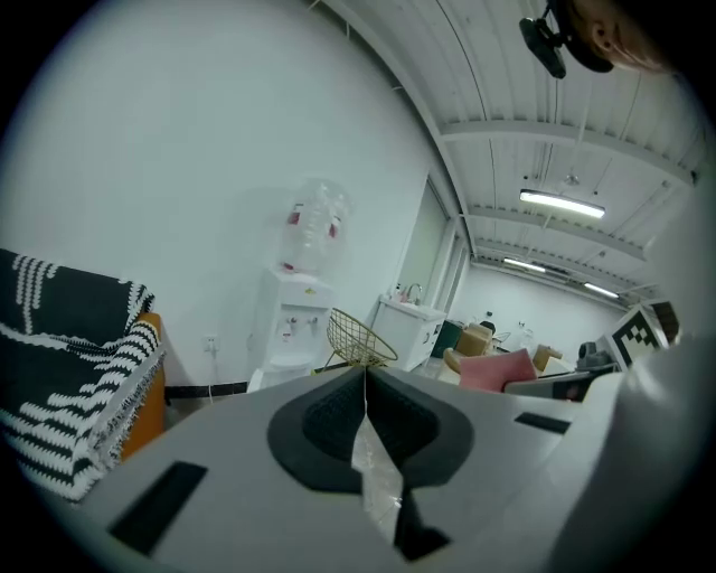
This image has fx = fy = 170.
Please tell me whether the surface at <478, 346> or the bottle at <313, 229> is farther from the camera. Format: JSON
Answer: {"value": "surface at <478, 346>"}
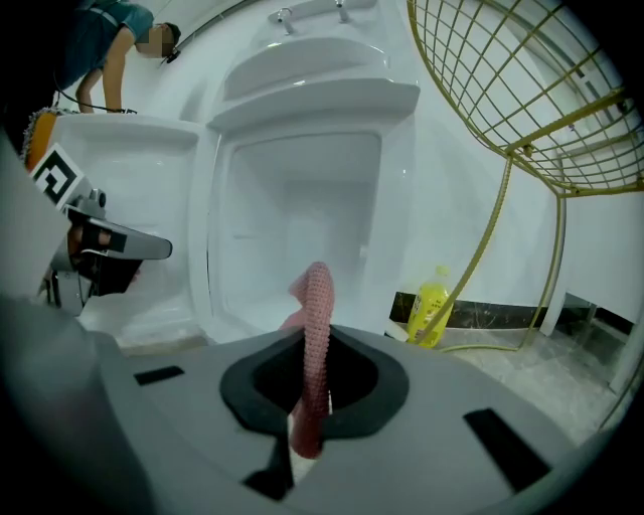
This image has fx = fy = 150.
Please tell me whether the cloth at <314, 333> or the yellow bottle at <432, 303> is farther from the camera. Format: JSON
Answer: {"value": "yellow bottle"}
